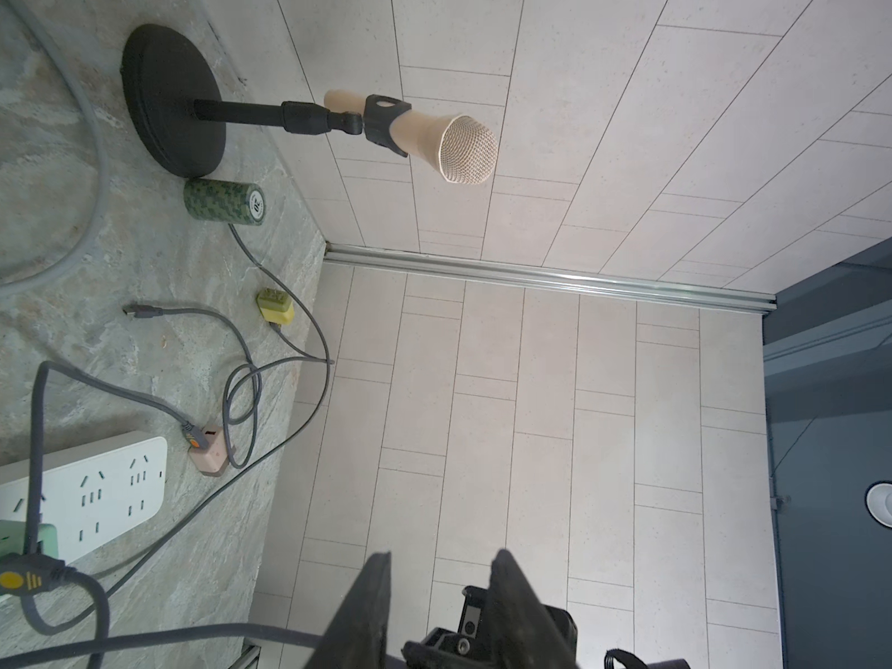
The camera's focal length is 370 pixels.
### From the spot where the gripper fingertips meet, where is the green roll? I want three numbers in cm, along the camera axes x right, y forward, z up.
[-22.3, 27.6, 19.1]

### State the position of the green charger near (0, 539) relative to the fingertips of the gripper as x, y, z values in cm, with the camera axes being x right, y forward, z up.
[-23.0, 9.8, -4.1]

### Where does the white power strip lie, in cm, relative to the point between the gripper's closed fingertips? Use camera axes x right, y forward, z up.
[-26.0, 19.3, -4.2]

